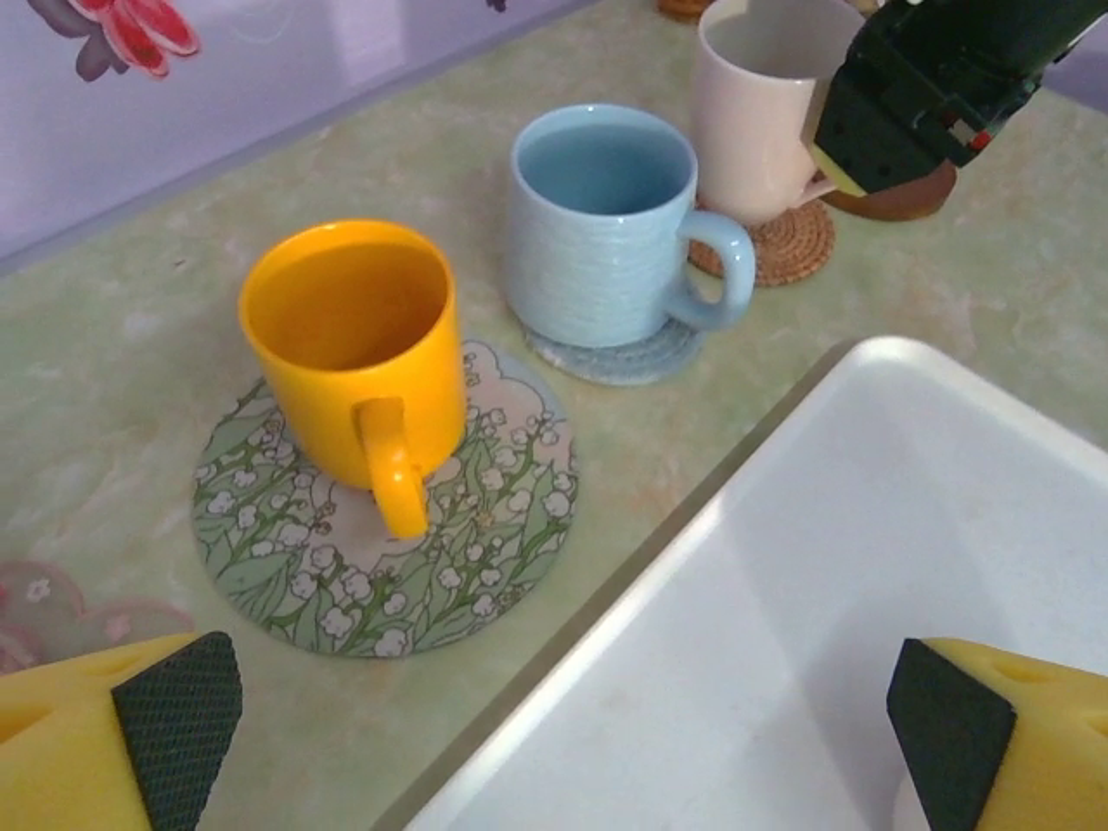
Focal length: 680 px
(1) Sliding a ruler held flat across the picture from its bottom edge upward, which of the yellow cup at 355,345 or the white cup at 752,104 does the ruler reach first?
A: the yellow cup
B: the white cup
Solution: A: the yellow cup
(2) In a 1x2 grid whose cells are indexed by decreasing x, which cell contains the white cup at 752,104, column 0 or column 1?
A: column 0
B: column 1
Solution: A: column 0
